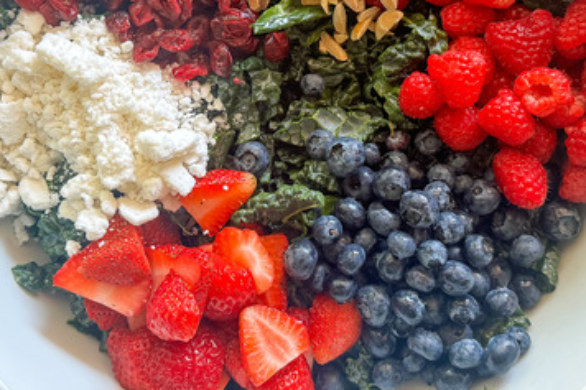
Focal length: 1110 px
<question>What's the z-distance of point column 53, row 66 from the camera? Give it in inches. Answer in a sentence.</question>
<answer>Measured from the camera, point column 53, row 66 is 18.3 inches away.</answer>
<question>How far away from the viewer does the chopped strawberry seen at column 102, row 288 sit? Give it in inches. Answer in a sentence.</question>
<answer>Looking through the camera, the chopped strawberry seen at column 102, row 288 is about 18.5 inches away.</answer>
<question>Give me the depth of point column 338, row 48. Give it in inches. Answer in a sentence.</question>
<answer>The camera sees point column 338, row 48 at a depth of 19.8 inches.</answer>
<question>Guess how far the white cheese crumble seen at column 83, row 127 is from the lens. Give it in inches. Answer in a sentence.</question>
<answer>Relative to the camera, the white cheese crumble seen at column 83, row 127 sits at a depth of 18.5 inches.</answer>
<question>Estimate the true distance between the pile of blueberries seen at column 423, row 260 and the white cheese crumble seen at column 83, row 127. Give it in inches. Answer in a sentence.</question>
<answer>The distance of the pile of blueberries seen at column 423, row 260 from the white cheese crumble seen at column 83, row 127 is about 6.0 inches.</answer>
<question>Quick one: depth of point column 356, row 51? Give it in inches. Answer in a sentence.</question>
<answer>The distance between the lens and point column 356, row 51 is 19.9 inches.</answer>
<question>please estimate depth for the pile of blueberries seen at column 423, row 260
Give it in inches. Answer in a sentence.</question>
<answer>The camera sees the pile of blueberries seen at column 423, row 260 at a depth of 18.2 inches.</answer>
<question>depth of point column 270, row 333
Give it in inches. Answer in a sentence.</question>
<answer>Point column 270, row 333 sits 18.3 inches from the camera.</answer>
